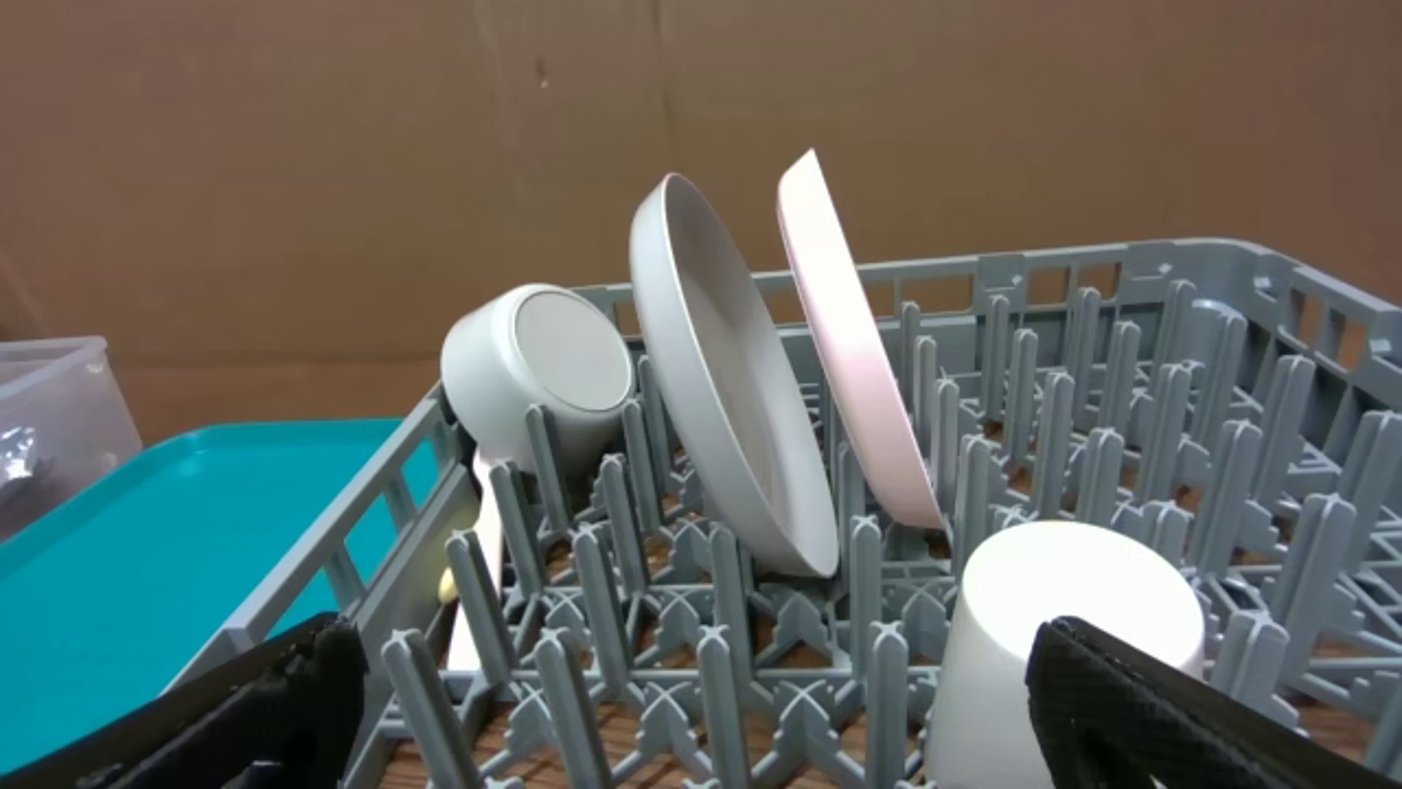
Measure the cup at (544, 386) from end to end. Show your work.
Real size ≈ 10.5 cm
Edges: (494, 301), (590, 463)
Size in the image = √((590 - 494)² + (463 - 301)²) = 188 px
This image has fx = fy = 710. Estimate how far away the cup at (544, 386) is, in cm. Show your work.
Distance from the camera = focal length · real size / size in the image = 710 · 10.5 / 188 = 39.7 cm
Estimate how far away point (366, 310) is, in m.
0.707
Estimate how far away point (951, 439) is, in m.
0.382
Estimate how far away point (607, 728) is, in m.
0.289
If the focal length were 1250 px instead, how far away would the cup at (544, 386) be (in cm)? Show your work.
Distance from the camera = focal length · real size / size in the image = 1250 · 10.5 / 188 = 69.8 cm
